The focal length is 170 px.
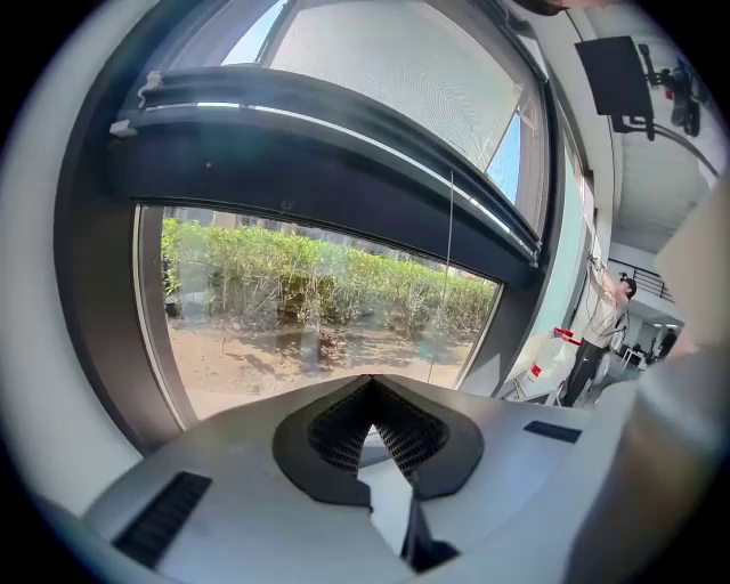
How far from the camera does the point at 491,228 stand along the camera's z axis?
24.0 centimetres

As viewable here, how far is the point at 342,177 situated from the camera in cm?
14.9

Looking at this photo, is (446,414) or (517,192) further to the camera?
(517,192)

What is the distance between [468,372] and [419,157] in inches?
26.76

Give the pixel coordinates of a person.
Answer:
[599,332]

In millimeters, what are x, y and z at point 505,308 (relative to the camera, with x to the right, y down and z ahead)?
(435, 56, 461)

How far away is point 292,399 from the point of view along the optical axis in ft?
0.22

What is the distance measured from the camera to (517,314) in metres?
0.43

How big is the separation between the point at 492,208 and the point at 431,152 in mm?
143

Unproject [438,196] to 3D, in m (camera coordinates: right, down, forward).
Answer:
(0.086, -0.116, 0.189)

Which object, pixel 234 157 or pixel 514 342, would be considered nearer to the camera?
pixel 234 157

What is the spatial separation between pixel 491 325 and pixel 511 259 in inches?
11.08

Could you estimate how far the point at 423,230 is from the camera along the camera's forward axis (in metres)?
0.21

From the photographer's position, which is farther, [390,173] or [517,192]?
[517,192]

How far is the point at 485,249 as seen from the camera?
0.27 m

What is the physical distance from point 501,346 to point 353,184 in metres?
0.61

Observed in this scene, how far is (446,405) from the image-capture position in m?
0.06

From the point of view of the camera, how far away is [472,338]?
60.6 cm

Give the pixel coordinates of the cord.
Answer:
[448,264]
